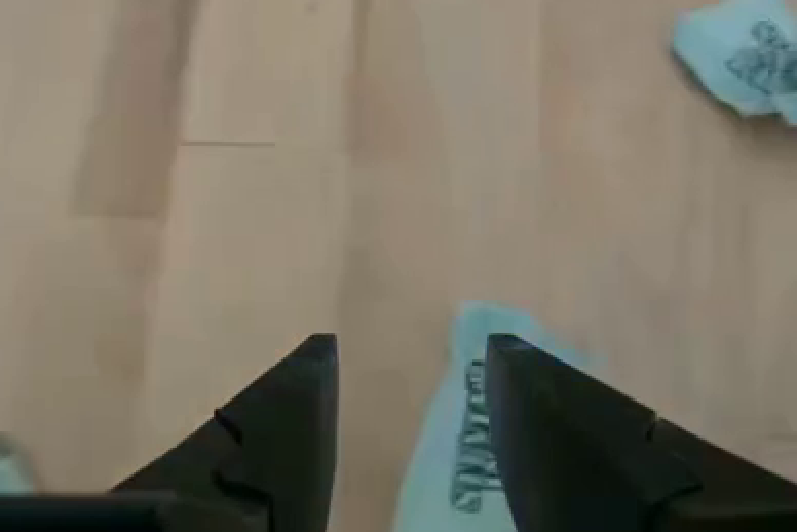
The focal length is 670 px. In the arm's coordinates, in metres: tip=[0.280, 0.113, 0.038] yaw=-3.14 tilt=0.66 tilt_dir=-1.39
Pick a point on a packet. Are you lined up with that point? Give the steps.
Packet: pixel (475, 459)
Going straight down, the gripper lands at: (421, 385)
Error right in the picture ≈ 0.011 m
Error up in the picture ≈ -0.016 m
Picture right, in the arm's axes = (cos(yaw), sin(yaw)) = (cos(-3.14), sin(-3.14)) = (-1.000, -0.002)
Picture up, in the arm's axes = (-sin(yaw), cos(yaw)) = (0.002, -1.000)
Move = error right × picture right + error up × picture up = 0.011 × (-1.000, -0.002) + (-0.016) × (0.002, -1.000) = (-0.011, 0.016) m
Goal = tip + move = (0.280, 0.113) + (-0.011, 0.016) = (0.269, 0.129) m
Distance to move = √((-0.011)² + 0.016²) = 0.019 m
Lined up (within 0.02 m)? 0.019 < 0.02, so yes
